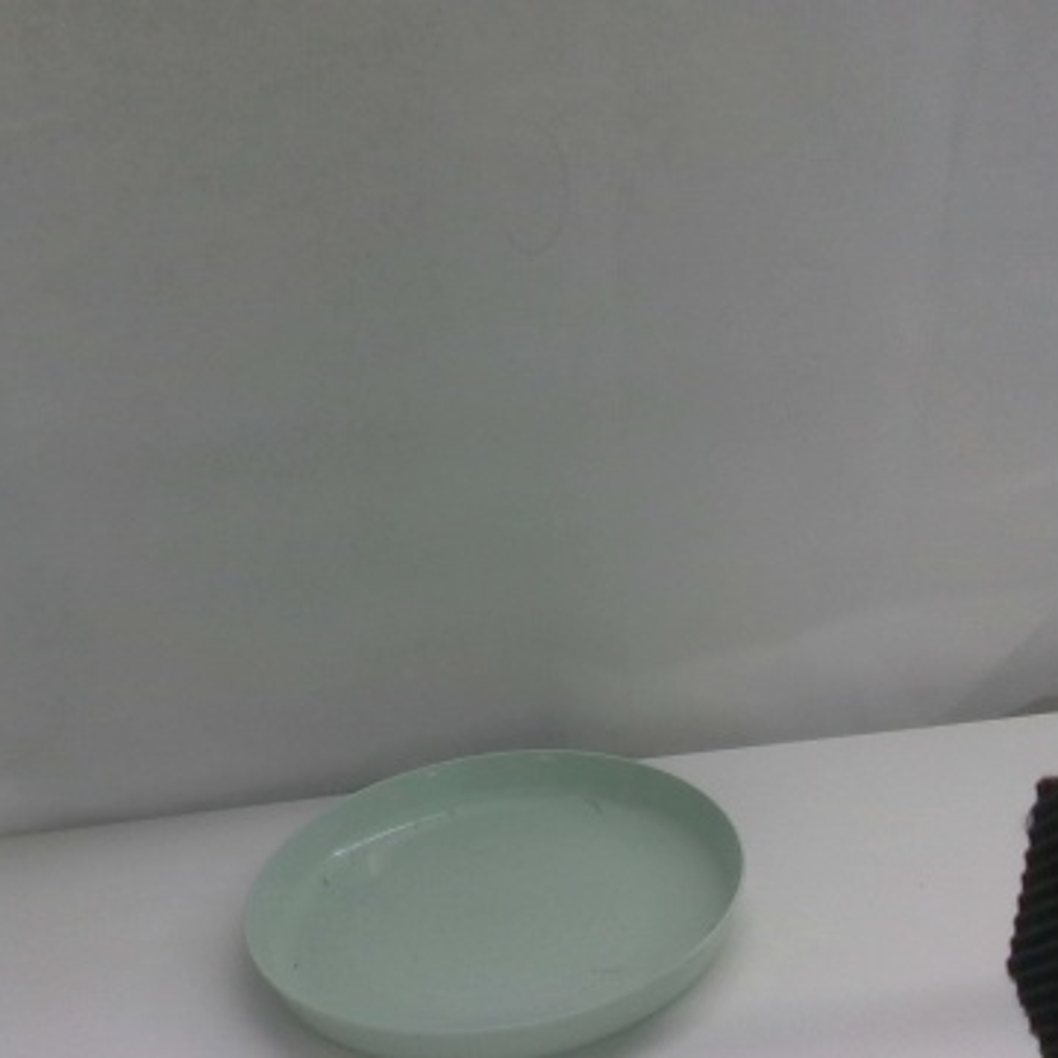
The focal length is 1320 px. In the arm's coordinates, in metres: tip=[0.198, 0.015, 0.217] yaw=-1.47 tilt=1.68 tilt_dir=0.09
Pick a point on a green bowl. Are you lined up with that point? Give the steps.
Green bowl: pixel (501, 900)
Going straight down, the gripper lands: below the picture
Error right in the picture ≈ -0.012 m
Error up in the picture ≈ 0.353 m
Picture right, in the arm's axes = (cos(yaw), sin(yaw)) = (cos(-1.47), sin(-1.47)) = (0.101, -0.995)
Picture up, in the arm's axes = (-sin(yaw), cos(yaw)) = (0.995, 0.101)
Move = error right × picture right + error up × picture up = -0.012 × (0.101, -0.995) + 0.353 × (0.995, 0.101) = (0.350, 0.048) m
New position = tip + move = (0.198, 0.015) + (0.350, 0.048) = (0.548, 0.063) m
Distance to move = √(0.350² + 0.048²) = 0.353 m
Lined up (within 0.02 m)? 0.353 ≥ 0.02, so no
